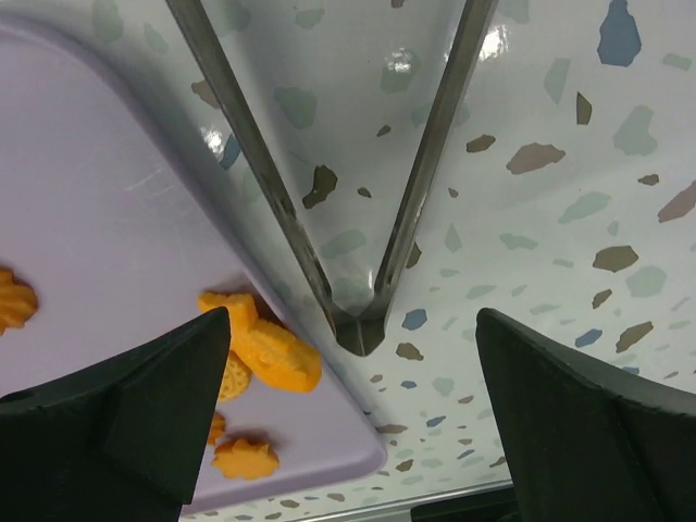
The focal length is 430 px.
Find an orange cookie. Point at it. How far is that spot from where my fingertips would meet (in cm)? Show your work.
Where the fingertips would meet: pixel (352, 319), depth ≈ 14.9 cm
Orange cookie: pixel (240, 459), depth ≈ 26.6 cm
Ahead = object depth − fingertip depth = 26.6 − 14.9 = 11.7 cm
Right of the fingertips ≈ -7.1 cm
Down from the fingertips ≈ 10.2 cm
Distance = √(ahead² + right² + down²) = √(11.7² + (-7.1)² + 10.2²) = 17.1 cm
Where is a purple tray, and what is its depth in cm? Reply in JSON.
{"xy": [116, 249], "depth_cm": 17.1}
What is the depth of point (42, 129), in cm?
13.8
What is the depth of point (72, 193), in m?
0.153
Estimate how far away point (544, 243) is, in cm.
18.6
